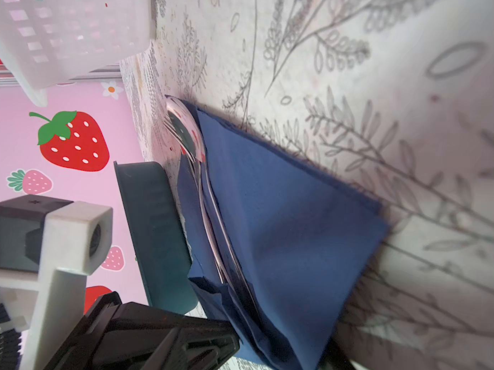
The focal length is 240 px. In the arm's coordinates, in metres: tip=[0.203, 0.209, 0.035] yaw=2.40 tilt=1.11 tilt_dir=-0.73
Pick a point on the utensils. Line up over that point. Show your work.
Utensils: at (185, 132)
Going straight down, the gripper lands at: (283, 323)
Error right in the picture: about -0.118 m
Error up in the picture: about 0.053 m
Picture right, in the arm's axes = (cos(yaw), sin(yaw)) = (cos(2.40), sin(2.40)) = (-0.737, 0.675)
Picture up, in the arm's axes = (-sin(yaw), cos(yaw)) = (-0.675, -0.737)
Move = error right * picture right + error up * picture up = -0.118 * (-0.737, 0.675) + 0.053 * (-0.675, -0.737) = (0.051, -0.119) m
Goal = tip + move = (0.203, 0.209) + (0.051, -0.119) = (0.254, 0.090) m
Distance to move = sqrt(0.051^2 + (-0.119)^2) = 0.129 m
Lined up before the move (within 0.02 m)? 0.129 >= 0.02, so no
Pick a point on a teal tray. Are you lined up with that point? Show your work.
Teal tray: at (154, 233)
Going straight down, the gripper lands at: (283, 323)
Error right in the picture: about -0.245 m
Error up in the picture: about -0.093 m, after correcting for the viewing angle (in raw pixels, the point is above the landing spot)
Picture right, in the arm's axes = (cos(yaw), sin(yaw)) = (cos(2.40), sin(2.40)) = (-0.737, 0.675)
Picture up, in the arm's axes = (-sin(yaw), cos(yaw)) = (-0.675, -0.737)
Move = error right * picture right + error up * picture up = -0.245 * (-0.737, 0.675) + (-0.093) * (-0.675, -0.737) = (0.243, -0.097) m
Goal = tip + move = (0.203, 0.209) + (0.243, -0.097) = (0.446, 0.112) m
Distance to move = sqrt(0.243^2 + (-0.097)^2) = 0.262 m
Lined up (within 0.02 m)? 0.262 >= 0.02, so no
